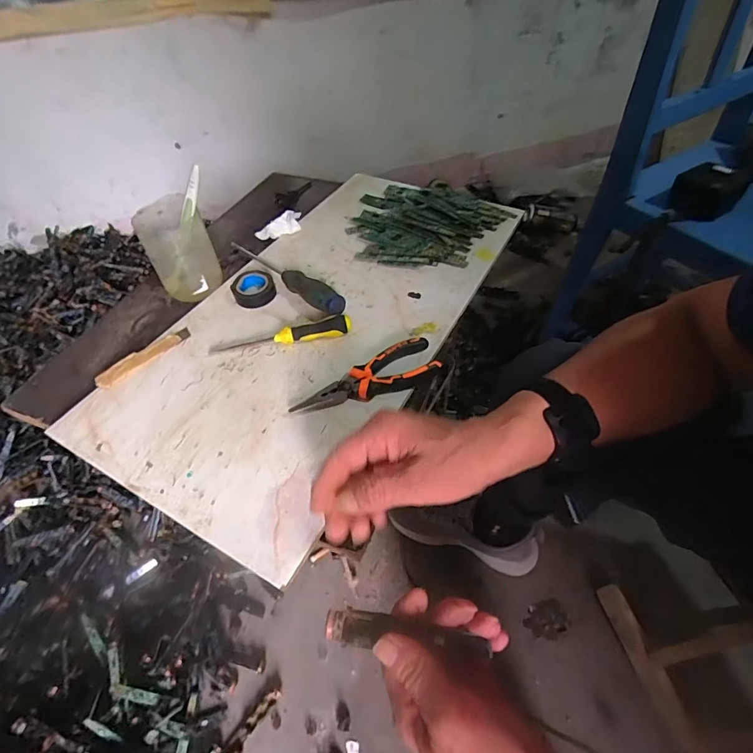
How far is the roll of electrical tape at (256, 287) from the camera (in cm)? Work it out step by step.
Edge pixels: (230, 289), (276, 289)
Physical span across the view ≈ 5.8 cm
Span in pixels = 276 − 230 = 46 px
Focal length ≈ 430 px
Depth = focal length × physical span ÷ span in pixels = 430 × 5.8 ÷ 46 = 54.2 cm
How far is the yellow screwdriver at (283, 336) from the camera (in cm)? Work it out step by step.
Edge pixels: (211, 347), (351, 324)
Physical span across the view ≈ 16.3 cm
Span in pixels = √((351 − 211)² + (347 − 324)²) = 142 px
Depth = focal length × physical span ÷ span in pixels = 430 × 16.3 ÷ 142 = 49.4 cm
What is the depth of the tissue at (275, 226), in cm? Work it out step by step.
Edge pixels: (261, 240), (300, 212)
Physical span across the view ≈ 7.2 cm
Span in pixels = √((300 − 261)² + (240 − 212)²) = 48 px
Depth = focal length × physical span ÷ span in pixels = 430 × 7.2 ÷ 48 = 64.5 cm
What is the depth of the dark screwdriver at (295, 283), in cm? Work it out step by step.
Edge pixels: (231, 244), (344, 310)
Physical span across the view ≈ 17.0 cm
Span in pixels = √((344 − 231)² + (310 − 244)²) = 131 px
Depth = focal length × physical span ÷ span in pixels = 430 × 17.0 ÷ 131 = 55.8 cm
